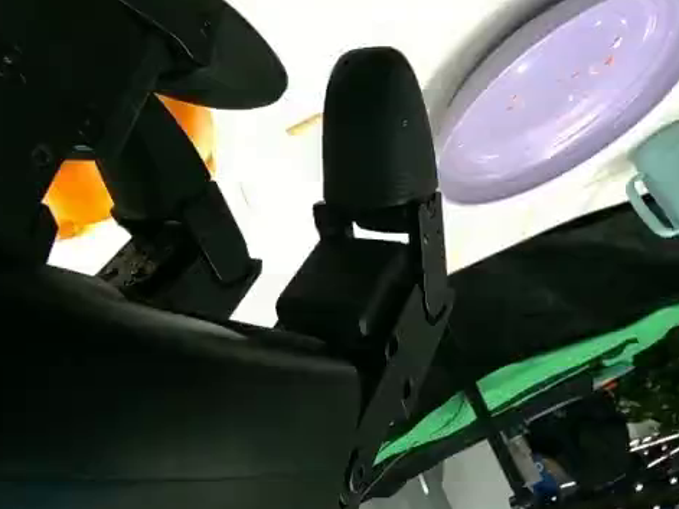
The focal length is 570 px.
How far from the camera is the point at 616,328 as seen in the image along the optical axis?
984 millimetres

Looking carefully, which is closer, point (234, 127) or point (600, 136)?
point (234, 127)

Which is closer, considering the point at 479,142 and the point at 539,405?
the point at 479,142

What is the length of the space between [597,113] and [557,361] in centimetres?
73.0

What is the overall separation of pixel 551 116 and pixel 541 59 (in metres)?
0.08

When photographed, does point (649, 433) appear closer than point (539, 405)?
No

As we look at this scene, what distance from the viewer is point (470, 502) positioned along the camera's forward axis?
1.78m

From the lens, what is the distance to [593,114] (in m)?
0.40

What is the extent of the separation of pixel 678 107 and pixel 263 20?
1.387ft

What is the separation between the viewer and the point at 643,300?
994 mm

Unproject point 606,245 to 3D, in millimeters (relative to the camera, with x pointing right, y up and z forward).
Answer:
(496, 16, 1023)

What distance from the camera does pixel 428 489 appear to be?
181.9cm

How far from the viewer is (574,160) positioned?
0.43 m

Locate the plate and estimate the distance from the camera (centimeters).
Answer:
(573, 85), 36.2 centimeters

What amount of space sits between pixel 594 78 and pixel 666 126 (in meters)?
0.20

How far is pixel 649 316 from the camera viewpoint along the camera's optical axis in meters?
1.00

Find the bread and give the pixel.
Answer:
(82, 192)

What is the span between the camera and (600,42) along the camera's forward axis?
32.6 centimetres

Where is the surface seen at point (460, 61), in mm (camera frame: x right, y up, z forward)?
(66, 106, 301)
